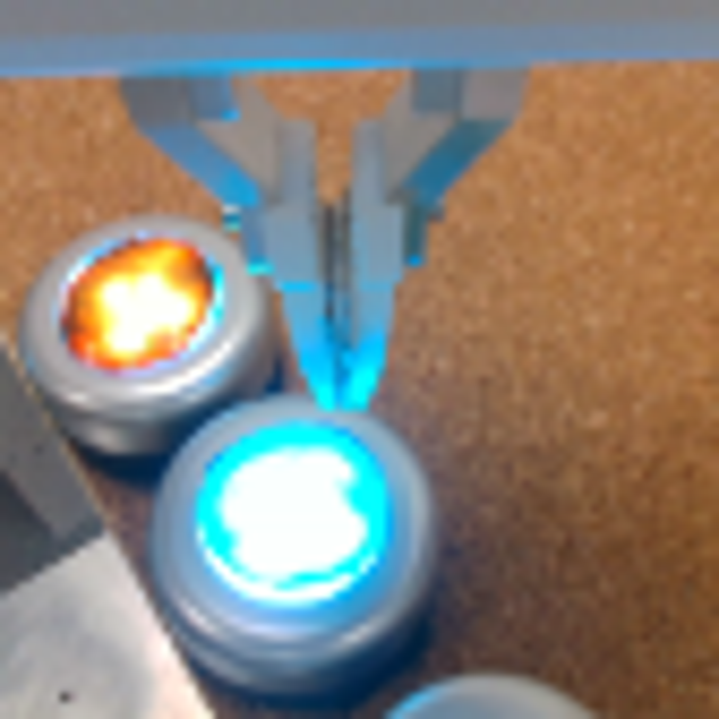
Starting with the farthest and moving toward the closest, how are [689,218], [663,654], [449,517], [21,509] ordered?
[21,509], [689,218], [449,517], [663,654]

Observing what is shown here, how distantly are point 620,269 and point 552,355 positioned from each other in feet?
0.132

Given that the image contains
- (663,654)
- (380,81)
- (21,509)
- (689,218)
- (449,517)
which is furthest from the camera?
(21,509)

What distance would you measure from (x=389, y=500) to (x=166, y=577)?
5.2cm

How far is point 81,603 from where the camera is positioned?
0.698m

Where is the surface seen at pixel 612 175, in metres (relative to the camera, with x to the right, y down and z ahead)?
(0.083, -0.063, 0.308)

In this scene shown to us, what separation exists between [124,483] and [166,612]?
0.174ft

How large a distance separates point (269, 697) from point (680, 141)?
22.7 centimetres

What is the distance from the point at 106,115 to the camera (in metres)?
0.337

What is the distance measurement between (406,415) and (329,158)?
0.107 metres

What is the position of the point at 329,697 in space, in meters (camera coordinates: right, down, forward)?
(-0.009, 0.082, 0.220)

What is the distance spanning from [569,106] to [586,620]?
0.187 metres

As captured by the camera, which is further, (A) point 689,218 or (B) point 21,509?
(B) point 21,509

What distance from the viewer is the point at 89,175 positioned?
32.1 centimetres

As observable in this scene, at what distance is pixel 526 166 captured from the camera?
31.2 centimetres

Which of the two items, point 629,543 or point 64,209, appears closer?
point 629,543

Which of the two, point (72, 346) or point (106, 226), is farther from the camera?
point (106, 226)

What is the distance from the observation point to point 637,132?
12.54 inches

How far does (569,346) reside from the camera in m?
0.272

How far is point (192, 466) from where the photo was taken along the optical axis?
8.40 inches

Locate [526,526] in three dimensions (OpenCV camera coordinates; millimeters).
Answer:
(43, 45, 243)

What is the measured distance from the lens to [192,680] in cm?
22.7

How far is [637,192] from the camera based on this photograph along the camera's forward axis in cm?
30.4
